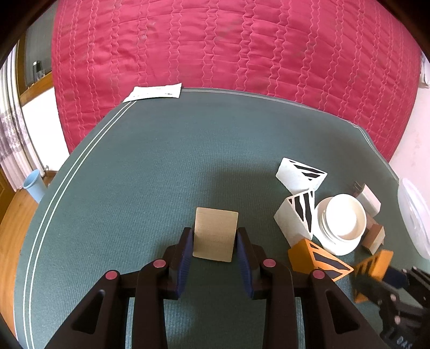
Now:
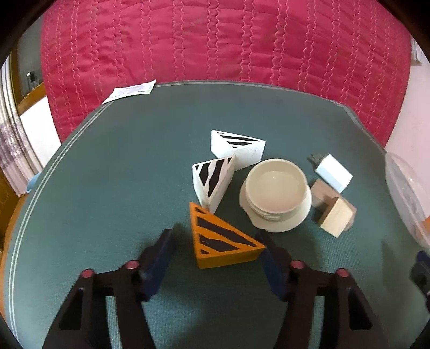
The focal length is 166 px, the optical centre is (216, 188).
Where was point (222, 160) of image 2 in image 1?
[307, 194]
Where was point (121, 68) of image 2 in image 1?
[142, 65]
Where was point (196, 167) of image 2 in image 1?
[290, 201]
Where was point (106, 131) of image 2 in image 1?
[139, 137]
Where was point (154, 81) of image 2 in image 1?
[179, 84]
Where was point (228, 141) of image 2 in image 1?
[302, 172]
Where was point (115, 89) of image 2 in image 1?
[136, 88]
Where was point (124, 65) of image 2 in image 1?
[147, 63]
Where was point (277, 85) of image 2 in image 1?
[300, 102]
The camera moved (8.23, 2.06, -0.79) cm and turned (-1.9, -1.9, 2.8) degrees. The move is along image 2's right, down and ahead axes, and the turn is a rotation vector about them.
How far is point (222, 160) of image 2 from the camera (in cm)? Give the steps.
In image 1: (307, 194)
Lens distortion: too large to triangulate
Estimated depth: about 14.1 cm
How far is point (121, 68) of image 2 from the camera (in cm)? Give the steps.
In image 1: (142, 65)
Lens distortion: too large to triangulate
Estimated depth: about 36.3 cm
